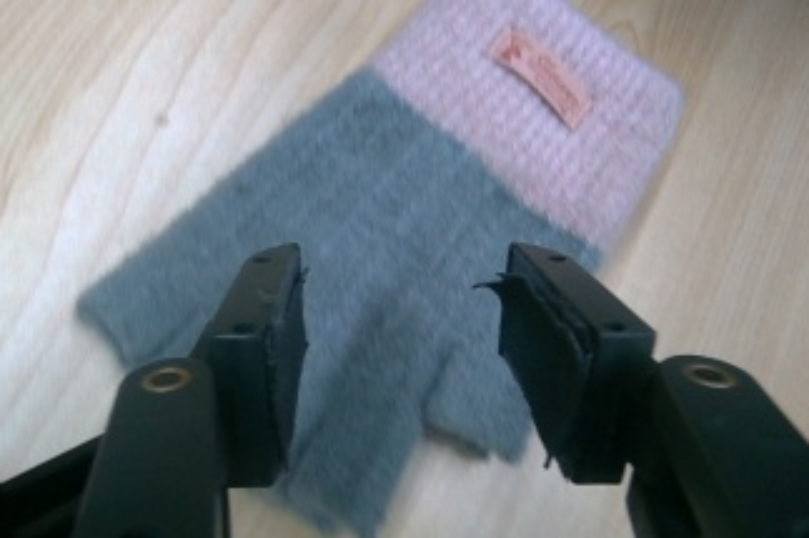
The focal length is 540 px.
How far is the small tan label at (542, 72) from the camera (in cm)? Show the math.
Physical size ≈ 4.2 cm
Opposite edges: (499, 33), (586, 113)
Size in the image = √((586 − 499)² + (113 − 33)²) = 118 px
Distance = focal length × physical size ÷ size in the image = 540 × 4.2 ÷ 118 = 19.2 cm
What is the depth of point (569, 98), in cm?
18.9
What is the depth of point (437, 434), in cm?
15.4
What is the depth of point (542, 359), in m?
0.094
